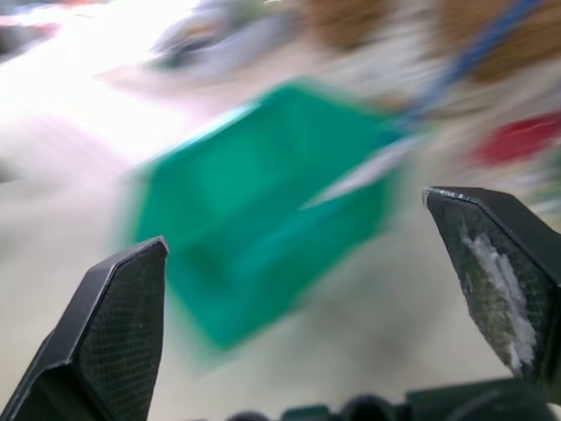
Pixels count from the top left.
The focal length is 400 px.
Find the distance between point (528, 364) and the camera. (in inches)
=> roughly 2.7 inches
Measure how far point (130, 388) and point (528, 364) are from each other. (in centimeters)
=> roughly 6.9 centimeters
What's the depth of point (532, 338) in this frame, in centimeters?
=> roughly 6.7 centimeters
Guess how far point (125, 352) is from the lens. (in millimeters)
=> roughly 72 millimeters
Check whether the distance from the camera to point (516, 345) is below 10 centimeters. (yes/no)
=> yes
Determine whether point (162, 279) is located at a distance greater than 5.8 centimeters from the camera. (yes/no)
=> yes
